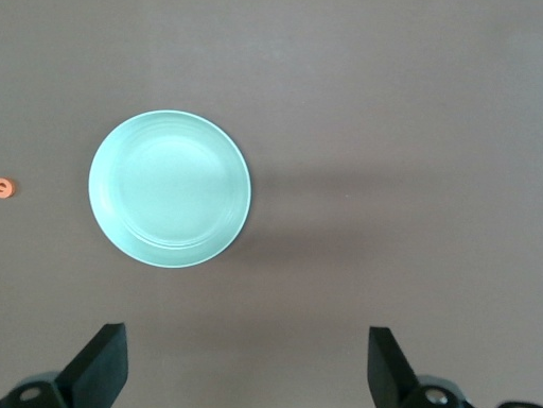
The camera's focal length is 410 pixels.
Out of the spot at pixel [38, 401] and the spot at pixel [116, 232], the one further from the camera is the spot at pixel [116, 232].
From the spot at pixel [187, 206] to the spot at pixel [38, 401] it is 17 inches.
The depth of the spot at pixel [50, 310] is 23 inches.
